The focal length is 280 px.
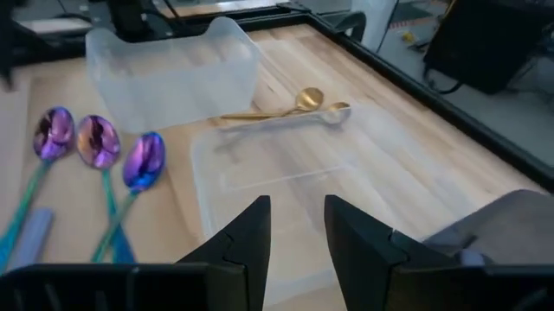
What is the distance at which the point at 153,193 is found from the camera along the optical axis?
29.0 centimetres

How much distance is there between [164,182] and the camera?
300 mm

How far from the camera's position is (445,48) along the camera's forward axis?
2.135 m

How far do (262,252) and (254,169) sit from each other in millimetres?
243

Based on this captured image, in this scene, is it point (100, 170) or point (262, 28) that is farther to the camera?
point (262, 28)

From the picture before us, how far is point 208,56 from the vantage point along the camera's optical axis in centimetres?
48.3

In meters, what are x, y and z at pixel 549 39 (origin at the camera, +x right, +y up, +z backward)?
(1.806, 0.778, -1.838)

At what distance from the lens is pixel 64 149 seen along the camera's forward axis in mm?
318

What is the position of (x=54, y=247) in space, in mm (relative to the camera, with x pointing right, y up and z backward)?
(-192, -79, -243)

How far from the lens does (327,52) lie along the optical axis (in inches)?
21.39

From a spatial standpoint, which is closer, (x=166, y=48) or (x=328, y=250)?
(x=328, y=250)

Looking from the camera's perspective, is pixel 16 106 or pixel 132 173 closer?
pixel 132 173

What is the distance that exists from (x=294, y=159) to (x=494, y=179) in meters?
0.246

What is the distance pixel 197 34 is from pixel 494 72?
2.323m

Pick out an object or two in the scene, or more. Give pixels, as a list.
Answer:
- flat clear container (303, 174)
- clear tub (174, 72)

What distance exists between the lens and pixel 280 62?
1.644ft

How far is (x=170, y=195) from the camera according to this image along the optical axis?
289 millimetres

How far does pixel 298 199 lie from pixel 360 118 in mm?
176
